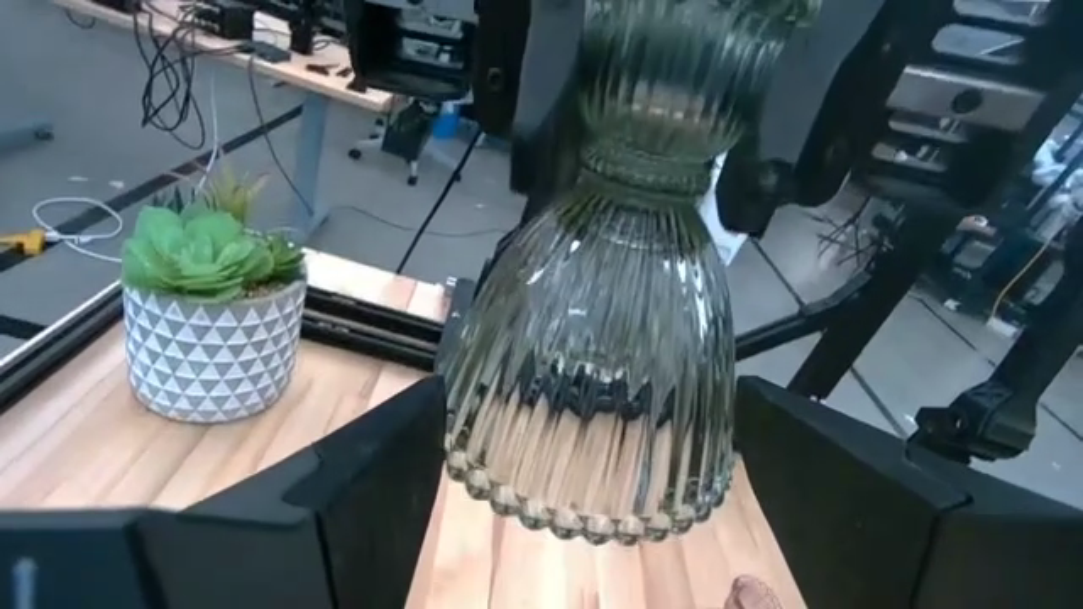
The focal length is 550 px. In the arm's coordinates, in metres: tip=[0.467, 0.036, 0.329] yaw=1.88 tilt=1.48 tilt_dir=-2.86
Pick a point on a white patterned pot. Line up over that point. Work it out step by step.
White patterned pot: at (212, 349)
Going straight down, the gripper lands at: (596, 405)
Error right in the image ≈ -0.211 m
Error up in the image ≈ 0.274 m
Image right, in the arm's axes = (cos(yaw), sin(yaw)) = (cos(1.88), sin(1.88)) = (-0.304, 0.953)
Image up, in the arm's axes = (-sin(yaw), cos(yaw)) = (-0.953, -0.304)
Move = error right × image right + error up × image up = -0.211 × (-0.304, 0.953) + 0.274 × (-0.953, -0.304) = (-0.197, -0.284) m
Goal = tip + move = (0.467, 0.036) + (-0.197, -0.284) = (0.270, -0.248) m
Distance to move = √((-0.197)² + (-0.284)²) = 0.346 m
Lined up before the move (within 0.02 m)? 0.346 ≥ 0.02, so no
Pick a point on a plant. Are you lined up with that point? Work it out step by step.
Plant: at (197, 256)
Going straight down, the gripper lands at: (596, 405)
Error right in the image ≈ -0.234 m
Error up in the image ≈ 0.288 m
Image right, in the arm's axes = (cos(yaw), sin(yaw)) = (cos(1.88), sin(1.88)) = (-0.304, 0.953)
Image up, in the arm's axes = (-sin(yaw), cos(yaw)) = (-0.953, -0.304)
Move = error right × image right + error up × image up = -0.234 × (-0.304, 0.953) + 0.288 × (-0.953, -0.304) = (-0.203, -0.311) m
Goal = tip + move = (0.467, 0.036) + (-0.203, -0.311) = (0.264, -0.275) m
Distance to move = √((-0.203)² + (-0.311)²) = 0.371 m
Lined up (within 0.02 m)? 0.371 ≥ 0.02, so no
